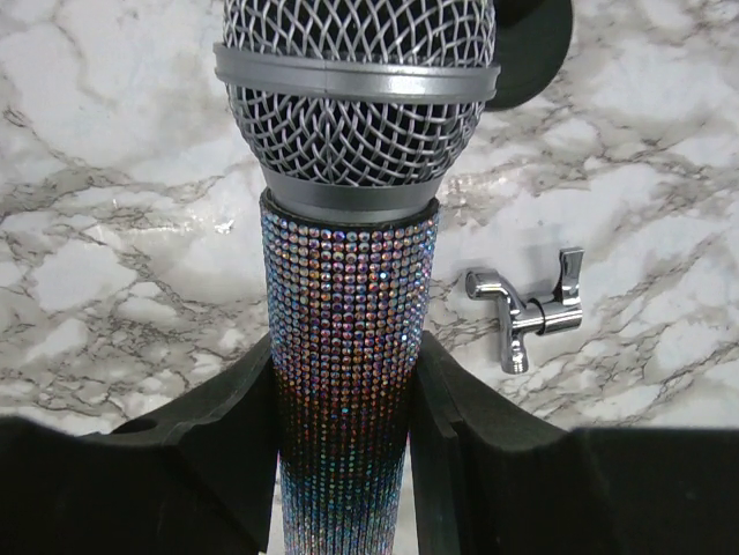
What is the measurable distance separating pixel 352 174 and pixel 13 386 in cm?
31.2

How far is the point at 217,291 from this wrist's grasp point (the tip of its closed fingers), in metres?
0.17

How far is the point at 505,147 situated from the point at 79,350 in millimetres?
315

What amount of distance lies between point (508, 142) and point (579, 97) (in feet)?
0.21

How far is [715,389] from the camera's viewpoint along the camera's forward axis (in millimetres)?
404

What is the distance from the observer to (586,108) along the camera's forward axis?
1.078 feet

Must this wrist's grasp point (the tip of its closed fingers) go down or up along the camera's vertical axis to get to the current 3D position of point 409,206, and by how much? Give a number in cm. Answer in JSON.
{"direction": "up", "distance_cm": 3.3}

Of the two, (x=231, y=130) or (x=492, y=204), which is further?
(x=492, y=204)

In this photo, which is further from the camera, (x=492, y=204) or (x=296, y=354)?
(x=492, y=204)

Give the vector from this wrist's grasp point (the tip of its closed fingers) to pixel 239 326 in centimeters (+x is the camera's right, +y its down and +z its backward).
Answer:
(-8.3, 1.0, -15.4)

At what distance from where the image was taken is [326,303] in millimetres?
89

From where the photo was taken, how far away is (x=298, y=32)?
0.07 meters

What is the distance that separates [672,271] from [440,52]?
38.7cm

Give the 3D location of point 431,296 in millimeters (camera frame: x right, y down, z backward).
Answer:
(42, 10, -328)

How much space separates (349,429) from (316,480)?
0.01 meters

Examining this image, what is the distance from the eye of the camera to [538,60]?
0.30m

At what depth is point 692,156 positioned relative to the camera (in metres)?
0.35

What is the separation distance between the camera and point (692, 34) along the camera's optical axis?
33.6cm

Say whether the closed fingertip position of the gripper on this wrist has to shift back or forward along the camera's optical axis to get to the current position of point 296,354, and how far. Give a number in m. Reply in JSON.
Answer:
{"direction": "back", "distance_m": 0.051}

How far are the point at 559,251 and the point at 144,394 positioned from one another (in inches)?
12.32

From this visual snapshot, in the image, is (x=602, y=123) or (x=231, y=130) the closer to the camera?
(x=231, y=130)

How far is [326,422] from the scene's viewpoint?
0.07 m

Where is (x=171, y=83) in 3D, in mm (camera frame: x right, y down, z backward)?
(-121, -119, -269)

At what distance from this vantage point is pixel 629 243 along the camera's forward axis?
0.36 metres

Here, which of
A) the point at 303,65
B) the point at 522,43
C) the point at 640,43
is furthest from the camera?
the point at 640,43

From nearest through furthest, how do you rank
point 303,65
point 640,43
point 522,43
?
point 303,65 → point 522,43 → point 640,43

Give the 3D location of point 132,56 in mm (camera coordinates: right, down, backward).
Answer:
(-141, -133, -262)
